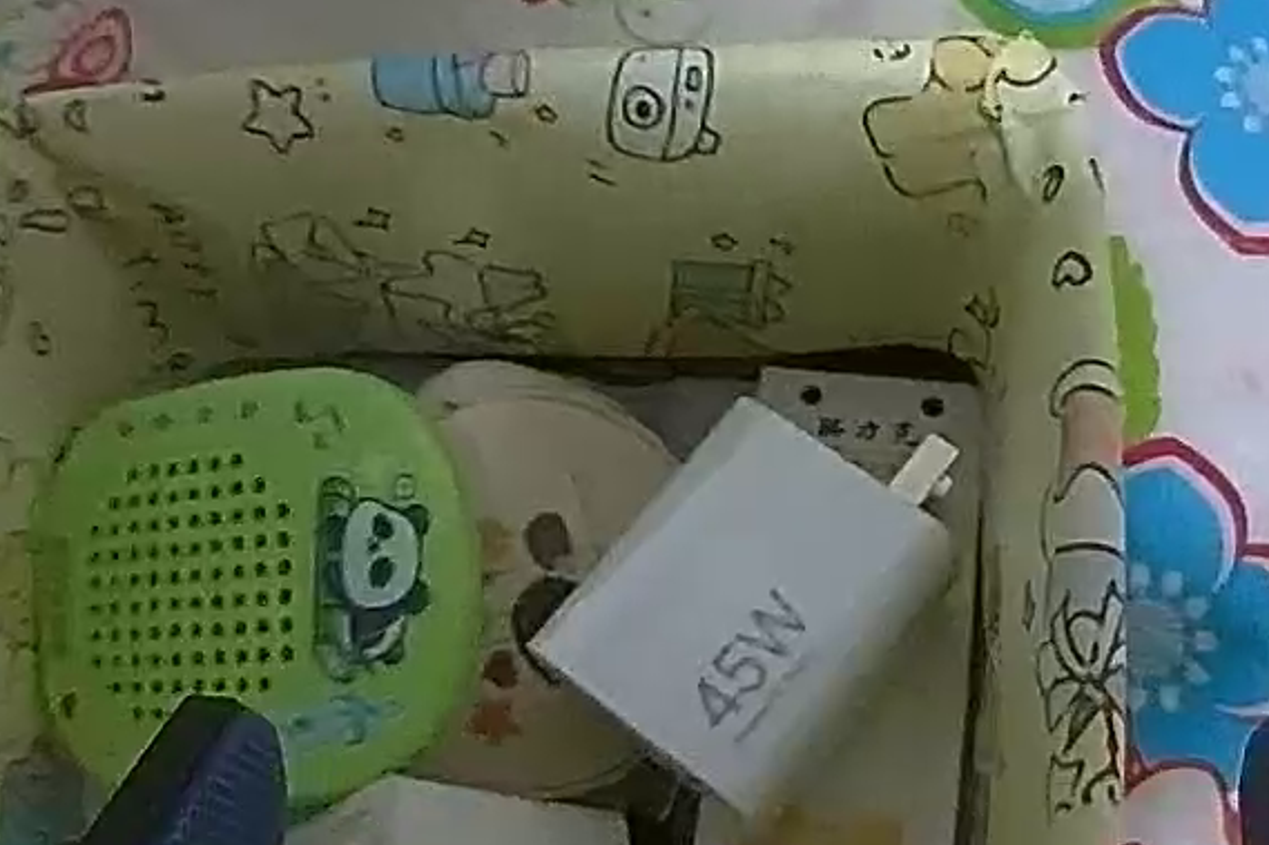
the white charger block at (763, 589)_width (centimetres): 4.5
Euclidean distance the white charger block at (763, 589) to the yellow patterned box at (837, 197) (centimetres): 6.6
